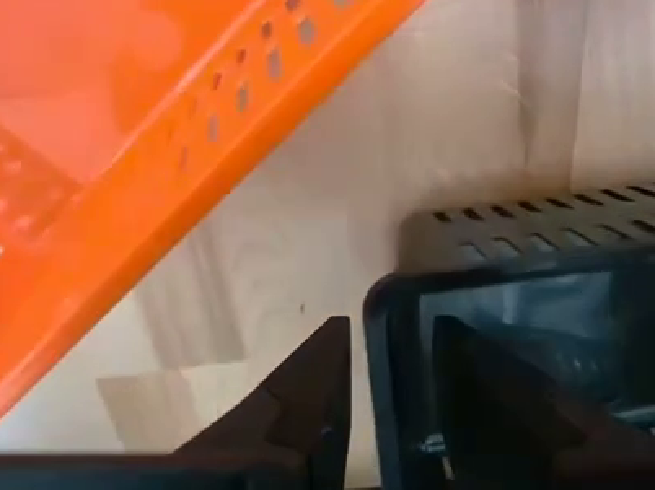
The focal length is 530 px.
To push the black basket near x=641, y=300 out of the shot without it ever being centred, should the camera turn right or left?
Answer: Left.
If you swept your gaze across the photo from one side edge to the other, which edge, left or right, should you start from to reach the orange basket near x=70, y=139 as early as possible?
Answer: Left.
